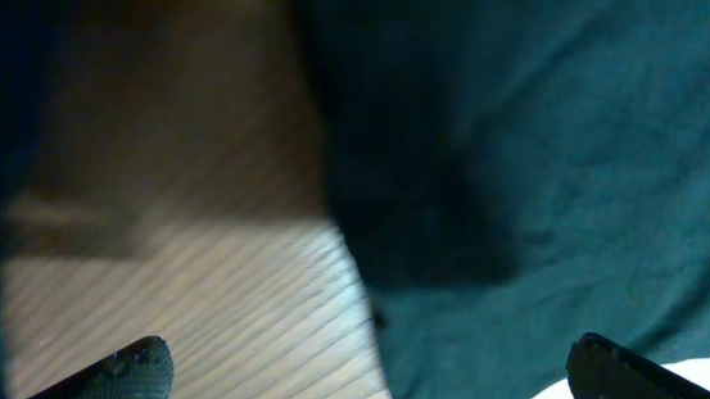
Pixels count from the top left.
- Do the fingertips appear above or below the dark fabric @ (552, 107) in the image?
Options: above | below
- below
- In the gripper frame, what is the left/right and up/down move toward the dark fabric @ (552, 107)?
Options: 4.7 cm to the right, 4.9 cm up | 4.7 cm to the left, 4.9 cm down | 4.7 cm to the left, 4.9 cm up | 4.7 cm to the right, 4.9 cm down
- 4.7 cm to the right, 4.9 cm up
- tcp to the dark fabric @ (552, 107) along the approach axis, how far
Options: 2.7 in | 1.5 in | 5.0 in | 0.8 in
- 1.5 in
